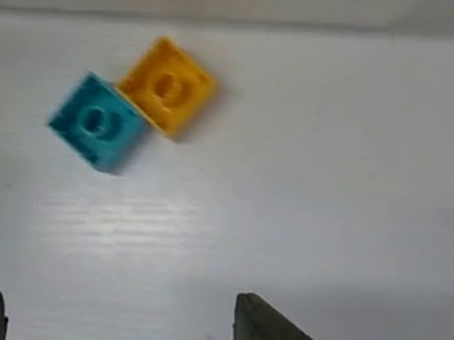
**A curtain drawn sideways across the camera's view hides the teal plastic brick seen at 98,121 sooner than the orange plastic brick seen at 168,87. Was it drawn from the right or left?**
left

**If the camera image were flipped horizontally, on which side of the teal plastic brick seen at 98,121 would the orange plastic brick seen at 168,87 appear, right or left?**
left

